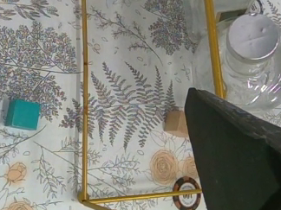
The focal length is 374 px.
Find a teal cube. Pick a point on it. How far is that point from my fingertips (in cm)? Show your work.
Where the fingertips would meet: pixel (80, 97), depth ≈ 14.9 cm
Teal cube: pixel (21, 112), depth ≈ 34.7 cm
Ahead = object depth − fingertip depth = 34.7 − 14.9 = 19.8 cm
Right of the fingertips ≈ -5.8 cm
Down from the fingertips ≈ 3.9 cm
Straight-line distance = √(ahead² + right² + down²) = √(19.8² + (-5.8)² + 3.9²) = 21.0 cm
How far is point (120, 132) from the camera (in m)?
0.417
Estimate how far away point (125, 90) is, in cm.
43.2
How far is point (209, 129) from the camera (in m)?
0.123
